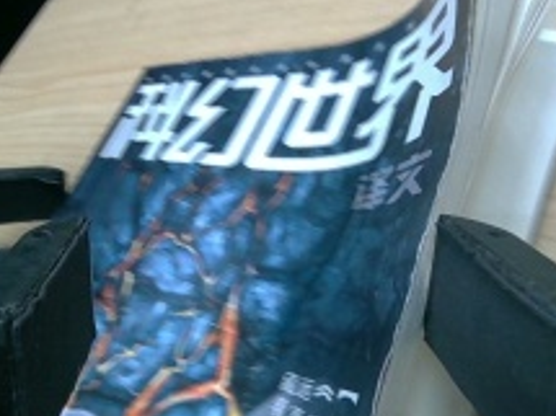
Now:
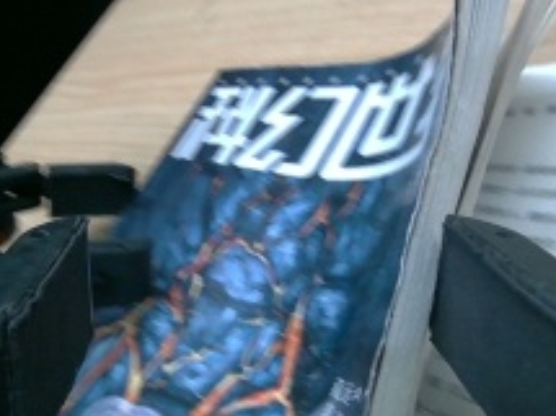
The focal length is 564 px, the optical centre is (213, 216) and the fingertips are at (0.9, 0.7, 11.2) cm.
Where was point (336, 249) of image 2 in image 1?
[268, 240]
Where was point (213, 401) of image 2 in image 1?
[148, 397]
